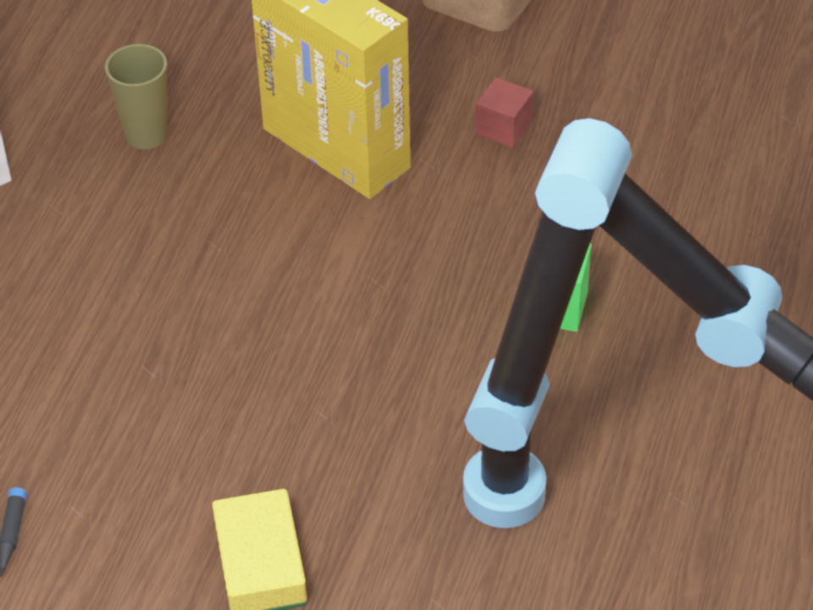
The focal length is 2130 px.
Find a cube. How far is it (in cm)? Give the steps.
Pixel: (504, 112)
Opposite edges: (494, 139), (514, 84)
Size in the image = √((514 - 494)² + (139 - 84)²) = 59 px
Real size ≈ 6.6 cm
Distance = focal length × real size / size in the image = 2130 × 6.6 / 59 = 238.3 cm
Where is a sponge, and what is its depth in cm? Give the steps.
Pixel: (260, 551)
Opposite edges: (222, 560), (297, 547)
Size in the image = √((297 - 222)² + (560 - 547)²) = 76 px
Real size ≈ 7.1 cm
Distance = focal length × real size / size in the image = 2130 × 7.1 / 76 = 199.0 cm
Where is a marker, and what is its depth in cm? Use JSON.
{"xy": [11, 525], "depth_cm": 203.5}
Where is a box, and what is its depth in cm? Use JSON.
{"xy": [337, 85], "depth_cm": 224.6}
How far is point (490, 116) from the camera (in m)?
2.367
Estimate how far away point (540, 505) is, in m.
2.046
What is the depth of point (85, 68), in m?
2.482
